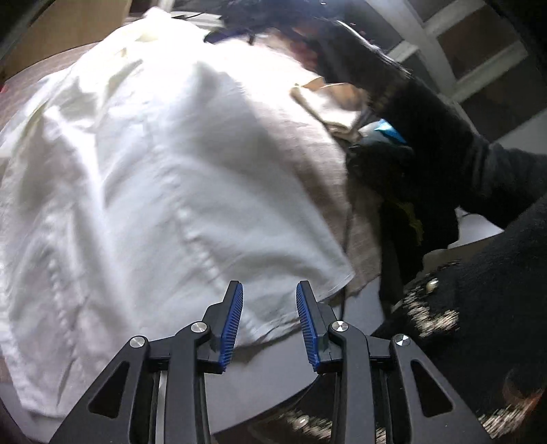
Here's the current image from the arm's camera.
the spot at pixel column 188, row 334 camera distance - 0.069 m.
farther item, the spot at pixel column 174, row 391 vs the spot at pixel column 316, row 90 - The spot at pixel column 316, row 90.
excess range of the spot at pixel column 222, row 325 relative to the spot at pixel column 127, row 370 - 0.029 m.
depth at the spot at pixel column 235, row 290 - 0.106 m.
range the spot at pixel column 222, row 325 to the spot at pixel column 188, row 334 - 0.015 m.
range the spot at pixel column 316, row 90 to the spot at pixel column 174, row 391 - 0.405 m.
